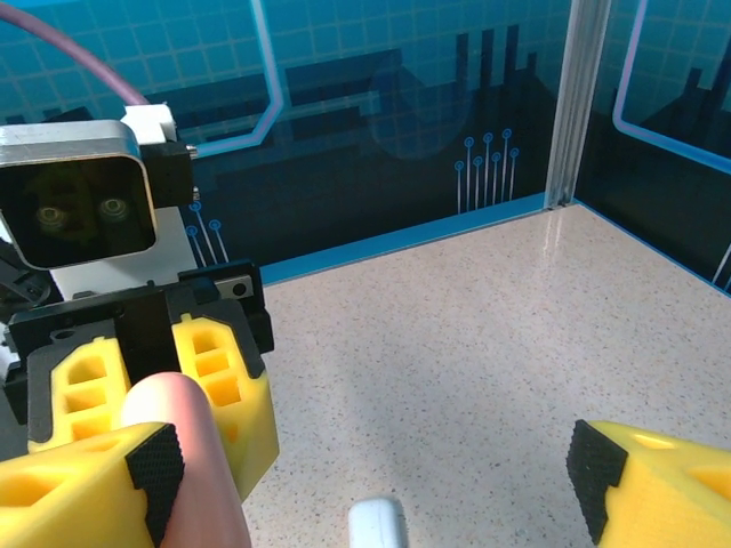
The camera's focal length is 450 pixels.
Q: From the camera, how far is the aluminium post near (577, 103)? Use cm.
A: It's 76.9 cm away.
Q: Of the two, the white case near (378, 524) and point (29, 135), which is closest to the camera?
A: The closer one is point (29, 135).
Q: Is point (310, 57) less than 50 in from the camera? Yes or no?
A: Yes.
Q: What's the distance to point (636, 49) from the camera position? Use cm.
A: Estimated at 66.0 cm.
